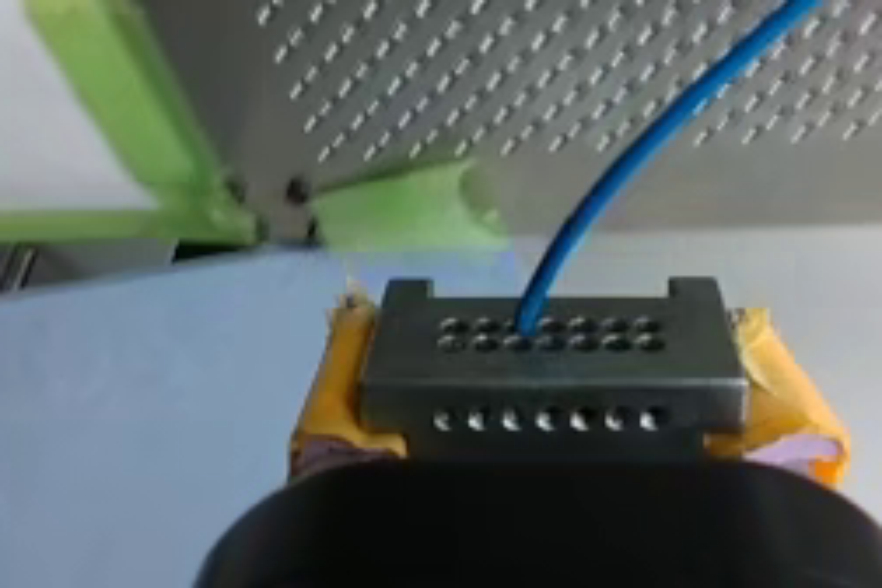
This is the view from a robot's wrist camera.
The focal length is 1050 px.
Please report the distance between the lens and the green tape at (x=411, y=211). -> About 18.2 in from the camera.
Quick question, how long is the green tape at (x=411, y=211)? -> Estimated 3.1 in.
